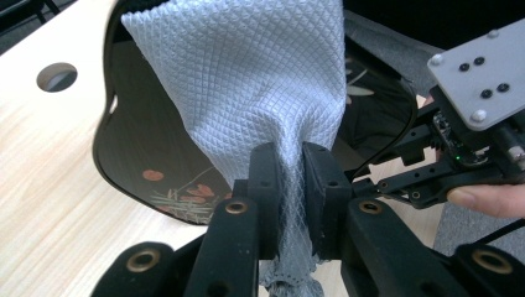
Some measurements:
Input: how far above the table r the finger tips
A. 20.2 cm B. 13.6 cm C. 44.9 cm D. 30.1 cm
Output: A.
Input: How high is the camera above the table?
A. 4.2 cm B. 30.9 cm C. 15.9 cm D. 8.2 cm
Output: B.
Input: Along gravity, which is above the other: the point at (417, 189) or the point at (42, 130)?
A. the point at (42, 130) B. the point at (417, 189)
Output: B.
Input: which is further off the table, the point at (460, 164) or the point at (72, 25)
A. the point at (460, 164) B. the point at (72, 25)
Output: A.
